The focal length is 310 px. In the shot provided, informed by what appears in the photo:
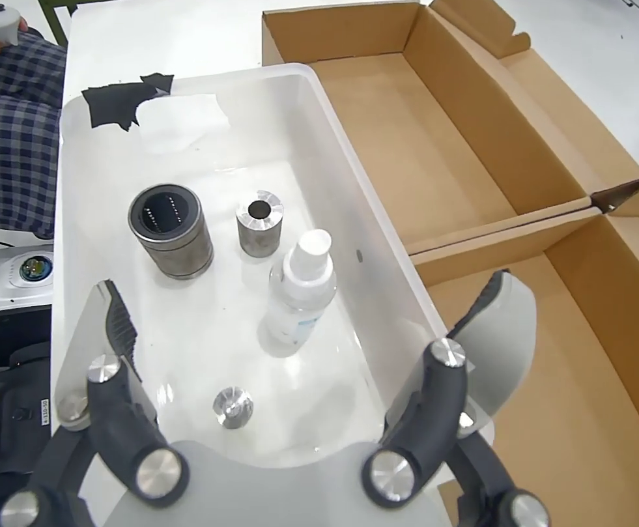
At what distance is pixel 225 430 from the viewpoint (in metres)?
0.221

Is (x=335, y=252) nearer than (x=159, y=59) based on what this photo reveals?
Yes

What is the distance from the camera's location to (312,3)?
1.535ft

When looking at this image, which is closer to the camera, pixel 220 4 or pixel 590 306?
pixel 590 306

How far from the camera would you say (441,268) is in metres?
0.253

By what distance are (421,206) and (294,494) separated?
0.309m

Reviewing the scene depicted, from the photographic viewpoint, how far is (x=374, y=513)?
0.054 m

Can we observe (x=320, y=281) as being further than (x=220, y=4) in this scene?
No

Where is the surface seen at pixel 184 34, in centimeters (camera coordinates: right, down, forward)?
(-18.6, -31.6, 39.7)

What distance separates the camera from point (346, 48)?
0.398m

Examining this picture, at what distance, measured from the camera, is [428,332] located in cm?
17.9

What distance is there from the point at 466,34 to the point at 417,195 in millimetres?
297

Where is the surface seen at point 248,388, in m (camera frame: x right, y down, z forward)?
(-0.056, 0.096, 0.236)

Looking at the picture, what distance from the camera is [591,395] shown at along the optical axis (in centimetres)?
27.2

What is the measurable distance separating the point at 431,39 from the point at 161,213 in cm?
38.9

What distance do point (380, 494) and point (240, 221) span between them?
8.26 inches

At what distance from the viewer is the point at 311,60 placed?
0.395m
